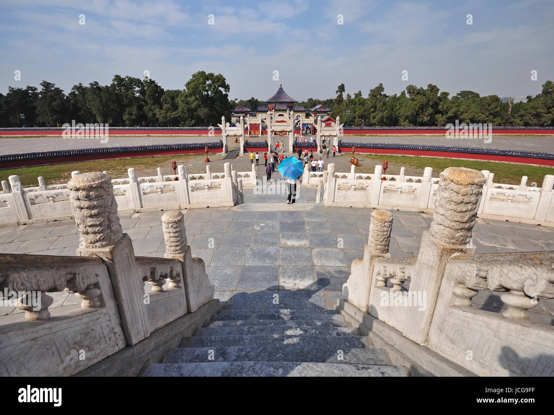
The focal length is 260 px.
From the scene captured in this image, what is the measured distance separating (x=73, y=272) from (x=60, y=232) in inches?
292

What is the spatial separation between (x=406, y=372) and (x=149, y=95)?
46449 millimetres

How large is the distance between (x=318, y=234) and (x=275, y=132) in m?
32.9

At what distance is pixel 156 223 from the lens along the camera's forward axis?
802 centimetres

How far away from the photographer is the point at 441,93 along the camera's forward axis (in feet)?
123

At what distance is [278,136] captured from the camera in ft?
131

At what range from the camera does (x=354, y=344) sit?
3075mm

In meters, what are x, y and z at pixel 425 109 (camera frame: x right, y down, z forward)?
(21.03, -14.00, 37.56)

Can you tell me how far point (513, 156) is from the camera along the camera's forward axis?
66.2 ft

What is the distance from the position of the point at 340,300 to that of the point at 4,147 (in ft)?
128

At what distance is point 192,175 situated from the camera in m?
11.9

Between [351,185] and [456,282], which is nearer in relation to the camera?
[456,282]

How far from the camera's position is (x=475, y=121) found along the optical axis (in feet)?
121

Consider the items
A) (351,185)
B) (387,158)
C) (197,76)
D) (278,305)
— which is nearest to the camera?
(278,305)

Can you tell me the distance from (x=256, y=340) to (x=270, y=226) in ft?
14.9

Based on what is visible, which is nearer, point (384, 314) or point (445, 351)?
point (445, 351)

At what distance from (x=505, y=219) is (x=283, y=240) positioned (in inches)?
271

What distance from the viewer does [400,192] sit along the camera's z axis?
29.6 feet

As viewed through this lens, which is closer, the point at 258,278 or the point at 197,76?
the point at 258,278

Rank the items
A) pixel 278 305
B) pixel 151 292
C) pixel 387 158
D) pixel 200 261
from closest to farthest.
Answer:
pixel 151 292, pixel 200 261, pixel 278 305, pixel 387 158

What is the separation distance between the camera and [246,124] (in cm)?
3899

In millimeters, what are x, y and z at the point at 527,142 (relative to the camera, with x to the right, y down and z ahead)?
(27959, -7220, 29594)

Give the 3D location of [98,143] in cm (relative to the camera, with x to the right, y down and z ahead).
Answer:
(-2131, -760, 3141)
